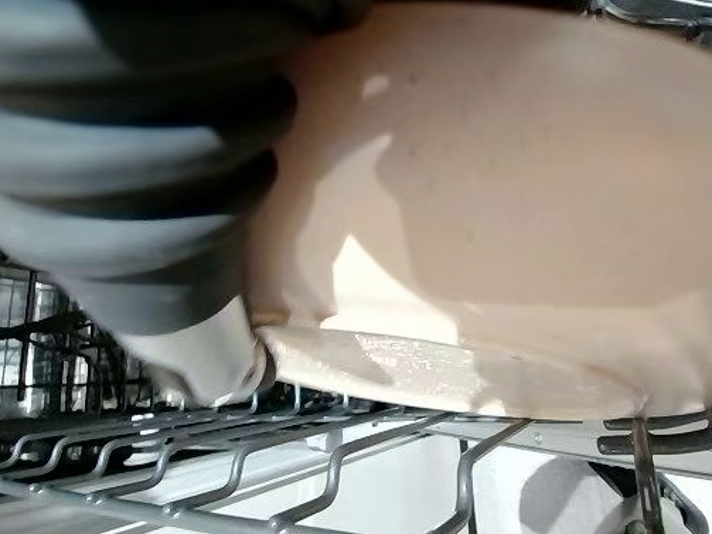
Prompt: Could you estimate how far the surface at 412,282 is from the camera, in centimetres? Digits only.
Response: 10.5

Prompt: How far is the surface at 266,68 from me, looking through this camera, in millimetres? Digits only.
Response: 63

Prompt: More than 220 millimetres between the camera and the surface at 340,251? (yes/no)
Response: No.

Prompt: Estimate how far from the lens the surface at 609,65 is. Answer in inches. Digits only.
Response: 3.2

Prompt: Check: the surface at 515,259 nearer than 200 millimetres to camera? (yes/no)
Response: Yes.

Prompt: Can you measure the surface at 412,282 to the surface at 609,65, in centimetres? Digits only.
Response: 5.3

